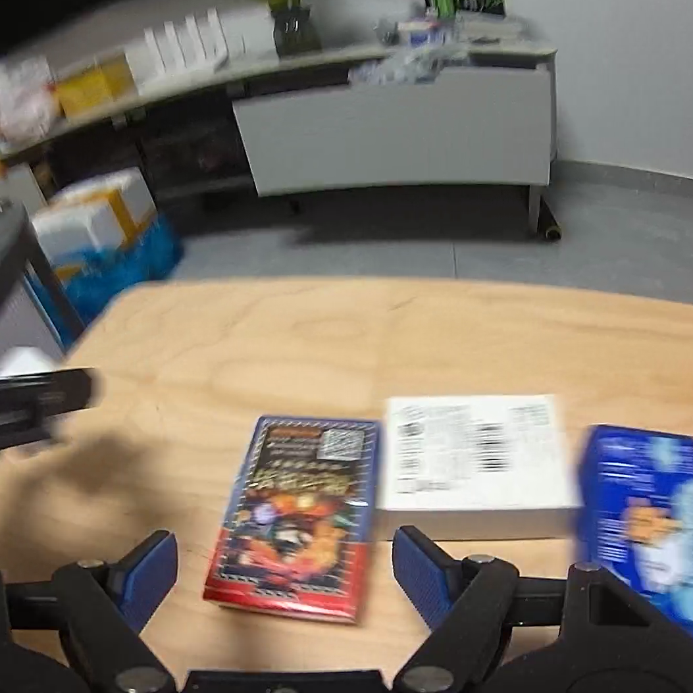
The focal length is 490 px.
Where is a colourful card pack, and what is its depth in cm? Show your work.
Position in the image: (294, 511)
Edge pixels: (227, 506), (373, 524)
Span in the image = √((373 − 227)² + (524 − 506)²) = 147 px
True span ≈ 6.1 cm
Distance = focal length × true span / span in the image = 490 × 6.1 / 147 = 20.3 cm
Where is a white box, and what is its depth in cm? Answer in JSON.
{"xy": [472, 459], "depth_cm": 18.2}
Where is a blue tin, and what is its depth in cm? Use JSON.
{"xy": [650, 526], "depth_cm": 13.6}
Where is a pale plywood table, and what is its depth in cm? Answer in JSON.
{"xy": [413, 347], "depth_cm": 26.8}
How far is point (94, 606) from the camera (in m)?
0.076
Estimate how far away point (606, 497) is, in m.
0.149
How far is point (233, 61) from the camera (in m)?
1.025
